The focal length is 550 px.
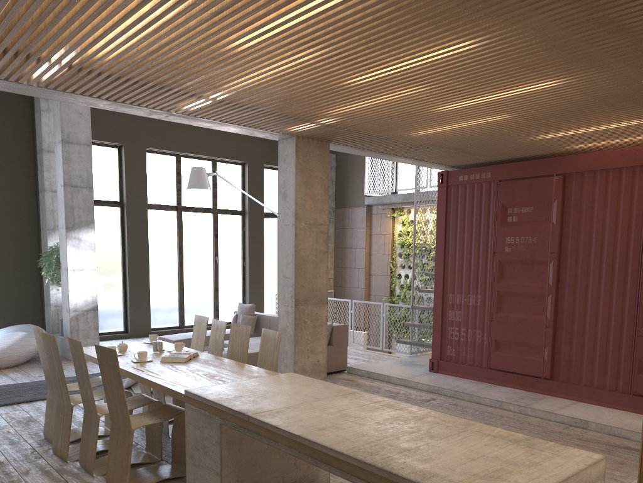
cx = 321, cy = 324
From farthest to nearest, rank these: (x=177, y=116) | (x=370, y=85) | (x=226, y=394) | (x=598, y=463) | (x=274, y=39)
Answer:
(x=177, y=116)
(x=370, y=85)
(x=226, y=394)
(x=274, y=39)
(x=598, y=463)

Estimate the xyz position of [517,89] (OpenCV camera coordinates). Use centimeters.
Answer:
(158, -189, 444)

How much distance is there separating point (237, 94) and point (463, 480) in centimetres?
368

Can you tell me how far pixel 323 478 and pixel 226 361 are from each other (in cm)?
159

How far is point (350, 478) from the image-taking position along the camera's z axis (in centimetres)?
278

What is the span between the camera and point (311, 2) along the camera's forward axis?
2954 millimetres

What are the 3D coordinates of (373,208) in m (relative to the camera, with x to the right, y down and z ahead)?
(1.28, -2.87, 13.63)

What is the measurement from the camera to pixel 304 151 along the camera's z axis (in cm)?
638

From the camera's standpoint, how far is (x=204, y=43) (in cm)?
360

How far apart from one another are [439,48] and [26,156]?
9.53m

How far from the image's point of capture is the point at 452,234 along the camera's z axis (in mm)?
8303

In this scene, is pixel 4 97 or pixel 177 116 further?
pixel 4 97

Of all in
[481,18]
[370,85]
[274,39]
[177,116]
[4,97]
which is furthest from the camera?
[4,97]

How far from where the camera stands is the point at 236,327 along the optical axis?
5833mm

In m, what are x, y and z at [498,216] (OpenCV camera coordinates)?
(2.47, -1.51, 7.65)

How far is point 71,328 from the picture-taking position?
9.76 metres

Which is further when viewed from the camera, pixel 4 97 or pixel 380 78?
pixel 4 97

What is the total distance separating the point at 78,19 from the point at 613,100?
4.22 metres

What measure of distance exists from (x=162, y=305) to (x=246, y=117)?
846cm

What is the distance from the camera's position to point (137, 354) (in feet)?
17.5

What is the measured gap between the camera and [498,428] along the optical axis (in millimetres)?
3235

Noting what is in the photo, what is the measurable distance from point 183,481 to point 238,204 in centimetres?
1063

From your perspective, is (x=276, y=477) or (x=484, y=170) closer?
(x=276, y=477)
